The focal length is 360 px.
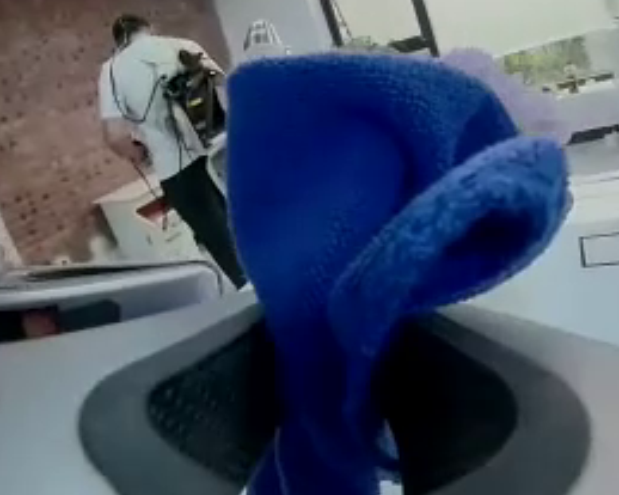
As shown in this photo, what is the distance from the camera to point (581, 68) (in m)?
2.149

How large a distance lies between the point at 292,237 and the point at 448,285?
34 millimetres

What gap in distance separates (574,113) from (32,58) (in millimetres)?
4032

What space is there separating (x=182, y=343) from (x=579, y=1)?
3.246m

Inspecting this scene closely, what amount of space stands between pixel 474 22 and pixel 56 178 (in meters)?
3.491

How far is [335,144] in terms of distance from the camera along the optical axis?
67 millimetres

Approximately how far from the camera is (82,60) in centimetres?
236.5

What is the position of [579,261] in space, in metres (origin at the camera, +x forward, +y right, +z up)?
(0.404, 0.339, -0.039)

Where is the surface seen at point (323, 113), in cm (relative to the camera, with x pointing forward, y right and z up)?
(6.5, 0.2, 2.5)

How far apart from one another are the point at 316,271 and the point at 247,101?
37mm

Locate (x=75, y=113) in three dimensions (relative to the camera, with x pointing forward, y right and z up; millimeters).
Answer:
(2410, -1816, 894)

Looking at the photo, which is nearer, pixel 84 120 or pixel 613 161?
pixel 613 161

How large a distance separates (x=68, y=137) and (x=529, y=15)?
372.1 cm

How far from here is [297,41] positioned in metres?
2.998

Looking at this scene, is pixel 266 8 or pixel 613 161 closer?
pixel 613 161

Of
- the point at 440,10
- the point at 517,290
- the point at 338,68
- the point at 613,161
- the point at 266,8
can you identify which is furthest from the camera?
the point at 266,8

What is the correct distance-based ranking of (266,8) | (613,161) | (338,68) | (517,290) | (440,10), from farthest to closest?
(266,8), (440,10), (613,161), (517,290), (338,68)

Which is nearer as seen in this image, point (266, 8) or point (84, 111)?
point (84, 111)

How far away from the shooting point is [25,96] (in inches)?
82.54

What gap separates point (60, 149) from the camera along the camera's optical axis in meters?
2.372

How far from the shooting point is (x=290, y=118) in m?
0.066

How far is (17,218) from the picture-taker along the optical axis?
7.220ft

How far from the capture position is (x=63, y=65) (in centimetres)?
226.0
